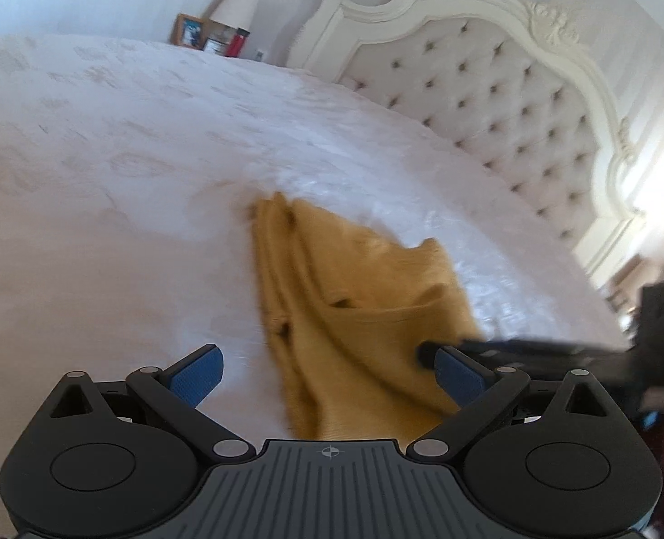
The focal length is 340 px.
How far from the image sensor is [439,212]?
731 mm

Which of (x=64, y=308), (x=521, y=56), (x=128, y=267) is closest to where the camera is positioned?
(x=64, y=308)

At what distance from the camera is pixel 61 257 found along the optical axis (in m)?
0.164

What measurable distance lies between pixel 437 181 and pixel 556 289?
47.0 centimetres

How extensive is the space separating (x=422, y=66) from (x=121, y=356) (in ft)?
4.718

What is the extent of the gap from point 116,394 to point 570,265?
135.5 cm

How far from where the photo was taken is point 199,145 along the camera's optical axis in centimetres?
36.2

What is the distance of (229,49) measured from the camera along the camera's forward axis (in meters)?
1.163

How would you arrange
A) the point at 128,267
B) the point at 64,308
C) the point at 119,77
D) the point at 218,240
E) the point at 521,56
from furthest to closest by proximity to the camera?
1. the point at 521,56
2. the point at 119,77
3. the point at 218,240
4. the point at 128,267
5. the point at 64,308

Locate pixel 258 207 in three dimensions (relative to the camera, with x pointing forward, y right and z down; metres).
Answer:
(0.320, -0.071, -0.060)

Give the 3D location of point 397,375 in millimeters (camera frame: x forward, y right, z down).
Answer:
(209, 42, 69)

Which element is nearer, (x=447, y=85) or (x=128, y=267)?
(x=128, y=267)

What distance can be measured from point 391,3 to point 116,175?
1.420m

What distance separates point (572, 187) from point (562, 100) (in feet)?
1.263

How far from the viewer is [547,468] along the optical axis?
0.154ft

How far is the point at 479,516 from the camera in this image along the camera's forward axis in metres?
0.040

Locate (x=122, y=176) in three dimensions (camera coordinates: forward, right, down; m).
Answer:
(0.250, -0.184, -0.083)

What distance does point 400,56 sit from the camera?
1.187 m

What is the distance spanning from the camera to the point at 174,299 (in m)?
0.198

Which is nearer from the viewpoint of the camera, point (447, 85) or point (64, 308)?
point (64, 308)

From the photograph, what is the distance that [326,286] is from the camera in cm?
24.2

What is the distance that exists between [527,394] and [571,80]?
155.8 centimetres
